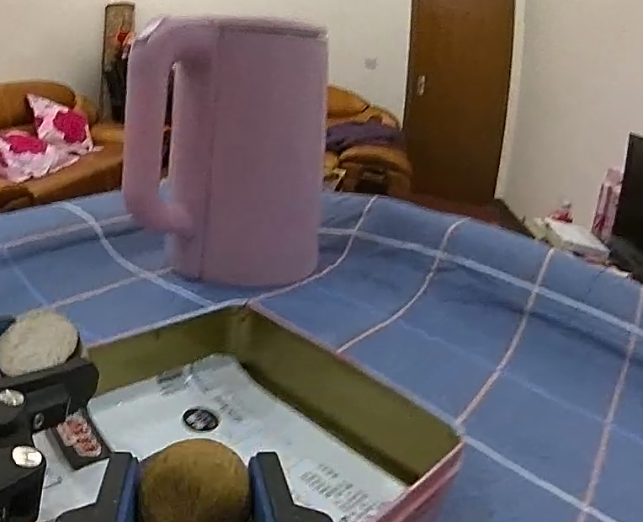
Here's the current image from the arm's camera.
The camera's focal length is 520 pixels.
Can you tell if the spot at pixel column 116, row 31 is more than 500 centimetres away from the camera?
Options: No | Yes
No
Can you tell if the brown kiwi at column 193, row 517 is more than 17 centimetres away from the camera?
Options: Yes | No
No
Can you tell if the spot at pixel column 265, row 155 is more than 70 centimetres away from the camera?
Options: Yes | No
No
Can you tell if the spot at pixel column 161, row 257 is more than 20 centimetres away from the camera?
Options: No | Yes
Yes
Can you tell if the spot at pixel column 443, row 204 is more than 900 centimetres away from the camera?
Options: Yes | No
No
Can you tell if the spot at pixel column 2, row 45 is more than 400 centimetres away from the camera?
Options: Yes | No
No
